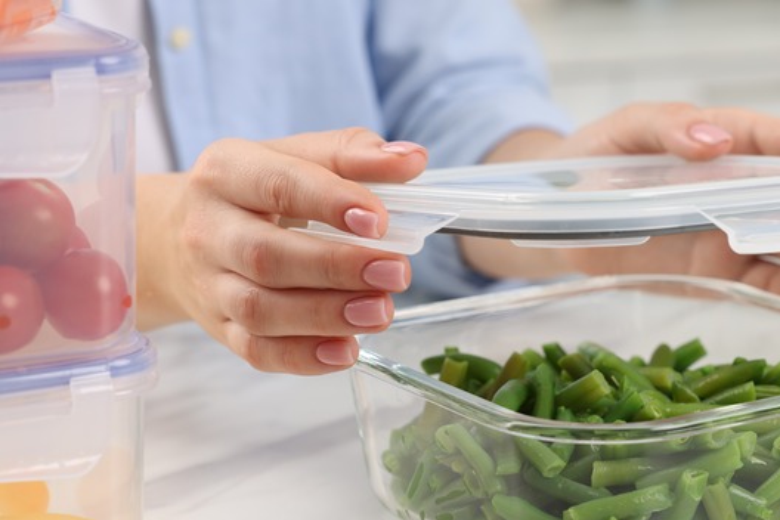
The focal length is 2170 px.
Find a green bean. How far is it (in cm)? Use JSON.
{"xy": [699, 461], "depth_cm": 74.2}
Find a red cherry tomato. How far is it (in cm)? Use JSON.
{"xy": [84, 294], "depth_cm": 70.8}
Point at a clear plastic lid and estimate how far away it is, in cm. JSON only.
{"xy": [647, 204], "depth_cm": 73.9}
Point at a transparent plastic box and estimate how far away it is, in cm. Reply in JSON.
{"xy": [640, 458], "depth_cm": 73.8}
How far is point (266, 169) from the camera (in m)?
0.776
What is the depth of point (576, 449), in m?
0.741
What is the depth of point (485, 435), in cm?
74.9
